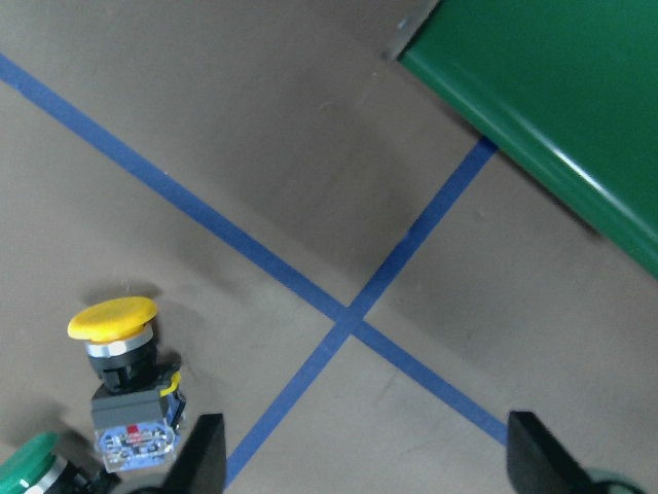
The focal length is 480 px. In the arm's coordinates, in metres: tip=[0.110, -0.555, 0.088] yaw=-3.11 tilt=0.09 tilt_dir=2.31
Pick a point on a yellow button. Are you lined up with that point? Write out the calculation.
Yellow button: pixel (115, 319)
Where the gripper would land: (345, 328)
Offset right in the picture: about -0.107 m
Offset up in the picture: about 0.016 m
Picture right, in the arm's axes = (cos(yaw), sin(yaw)) = (cos(-3.11), sin(-3.11)) = (-1.000, -0.032)
Picture up, in the arm's axes = (-sin(yaw), cos(yaw)) = (0.032, -1.000)
Move = offset right * picture right + offset up * picture up = -0.107 * (-1.000, -0.032) + 0.016 * (0.032, -1.000) = (0.108, -0.013) m
New position = tip + move = (0.110, -0.555) + (0.108, -0.013) = (0.218, -0.568) m
Distance to move = sqrt(0.108^2 + (-0.013)^2) = 0.109 m
Lined up (within 0.02 m)? 0.109 >= 0.02, so no
